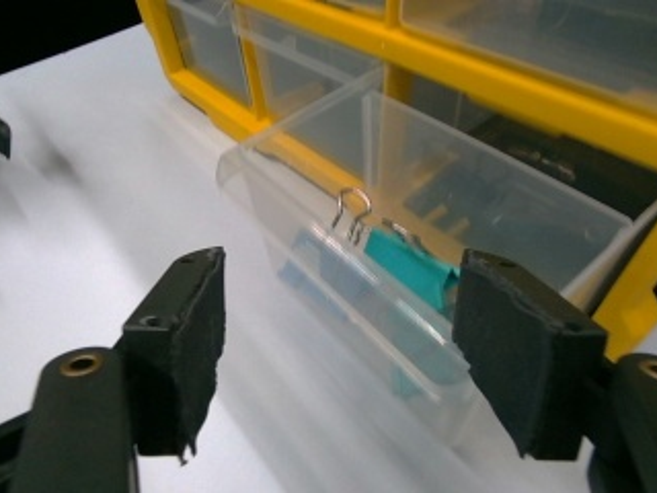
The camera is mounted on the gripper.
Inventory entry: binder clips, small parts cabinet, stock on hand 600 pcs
Is the surface at 345,348 nearer than 0.4 m to the camera or not? (Y/N)

Y.

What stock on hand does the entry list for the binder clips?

The entry lists 600 pcs on hand.

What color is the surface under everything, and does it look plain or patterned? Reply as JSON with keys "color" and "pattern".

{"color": "white", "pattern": "plain"}

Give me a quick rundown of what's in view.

A clear plastic drawer is pulled out of a yellow-framed organizer, with binder clips inside, at least one of them teal. Two dark gripper fingers are in the foreground, and the organizer stands on a pale surface.

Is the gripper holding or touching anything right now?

Doesn't look like it's holding anything.

